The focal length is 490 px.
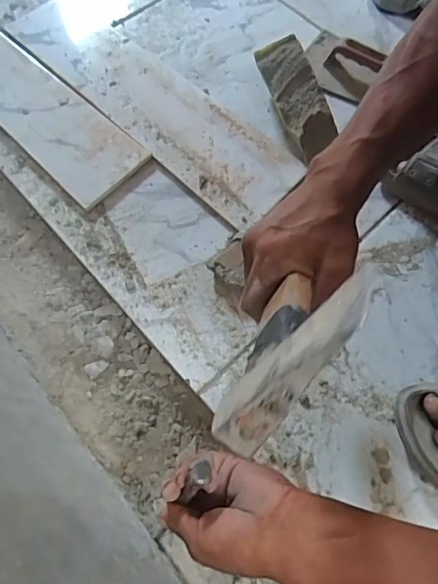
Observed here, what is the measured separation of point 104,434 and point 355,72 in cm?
58.1

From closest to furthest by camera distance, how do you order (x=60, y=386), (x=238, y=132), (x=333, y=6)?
(x=60, y=386) → (x=238, y=132) → (x=333, y=6)

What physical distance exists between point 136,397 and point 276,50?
0.46 m

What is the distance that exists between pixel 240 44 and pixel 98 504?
0.63 m

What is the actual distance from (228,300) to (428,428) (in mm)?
246

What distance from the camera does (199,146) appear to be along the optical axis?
621 millimetres

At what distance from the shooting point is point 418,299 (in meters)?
0.56

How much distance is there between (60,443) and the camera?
416mm

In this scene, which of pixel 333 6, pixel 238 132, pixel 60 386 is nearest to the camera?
pixel 60 386

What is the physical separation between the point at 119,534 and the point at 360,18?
75.1 cm

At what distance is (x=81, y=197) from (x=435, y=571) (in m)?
0.51

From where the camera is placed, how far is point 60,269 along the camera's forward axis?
63.2 centimetres

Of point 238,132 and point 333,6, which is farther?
point 333,6

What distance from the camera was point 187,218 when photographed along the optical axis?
0.60 m

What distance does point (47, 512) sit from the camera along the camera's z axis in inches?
11.72

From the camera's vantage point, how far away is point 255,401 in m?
0.23

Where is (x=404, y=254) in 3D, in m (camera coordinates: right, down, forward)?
(0.231, -0.052, 0.579)

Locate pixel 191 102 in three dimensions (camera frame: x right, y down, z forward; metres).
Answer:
(-0.035, -0.267, 0.642)

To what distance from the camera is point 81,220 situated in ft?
1.97

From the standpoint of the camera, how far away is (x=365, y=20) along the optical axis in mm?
707

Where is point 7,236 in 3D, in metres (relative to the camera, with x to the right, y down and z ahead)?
(-0.261, -0.078, 0.627)

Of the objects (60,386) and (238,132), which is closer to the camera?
(60,386)
